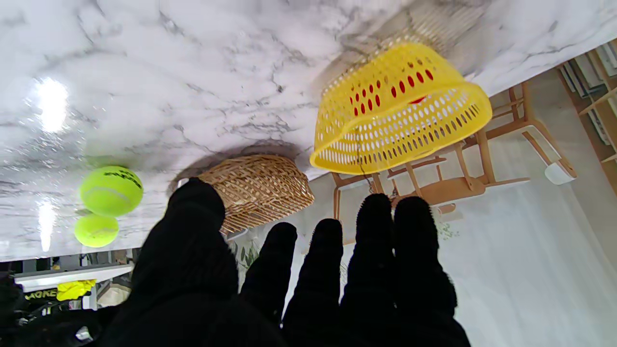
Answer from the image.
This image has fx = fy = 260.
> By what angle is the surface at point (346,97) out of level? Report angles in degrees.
67
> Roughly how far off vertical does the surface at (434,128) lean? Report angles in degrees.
17
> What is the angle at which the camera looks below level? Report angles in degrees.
17
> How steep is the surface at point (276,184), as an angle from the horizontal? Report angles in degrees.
88
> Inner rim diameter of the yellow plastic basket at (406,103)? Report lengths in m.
0.17
